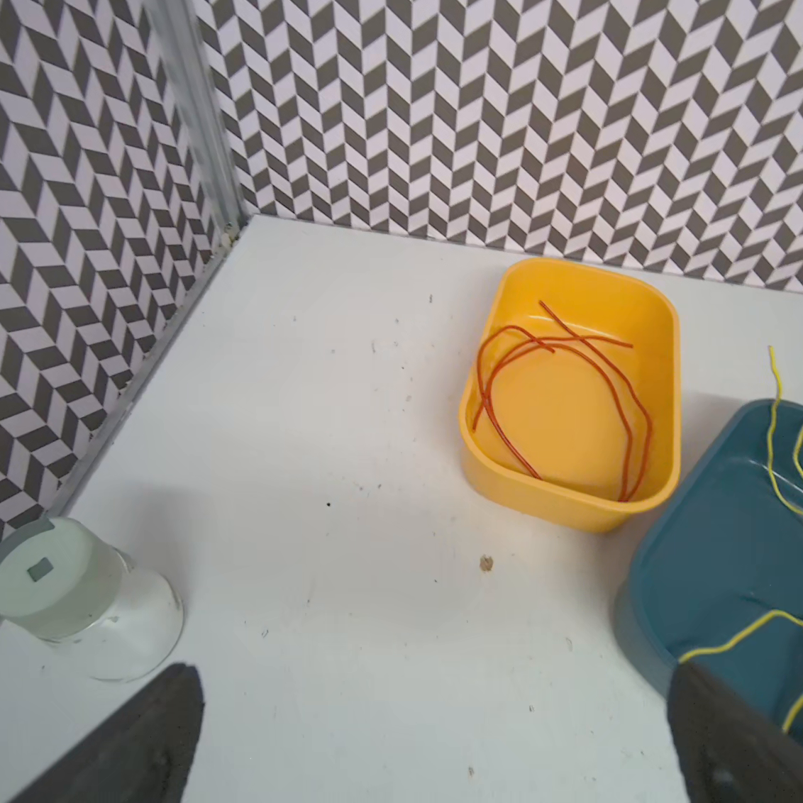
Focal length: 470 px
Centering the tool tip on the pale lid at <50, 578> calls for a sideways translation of 7.4 inches left.
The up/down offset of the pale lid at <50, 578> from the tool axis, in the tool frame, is 3.6 inches down.
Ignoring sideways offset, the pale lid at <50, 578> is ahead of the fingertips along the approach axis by 4.9 inches.
